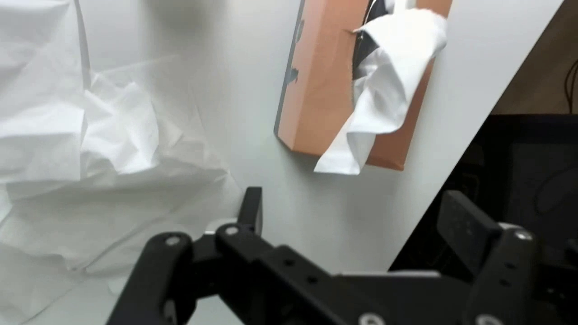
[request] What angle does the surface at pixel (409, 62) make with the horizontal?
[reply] 36°
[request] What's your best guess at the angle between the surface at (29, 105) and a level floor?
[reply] 14°
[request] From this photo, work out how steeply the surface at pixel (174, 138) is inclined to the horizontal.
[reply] 78°
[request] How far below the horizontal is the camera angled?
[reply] 73°
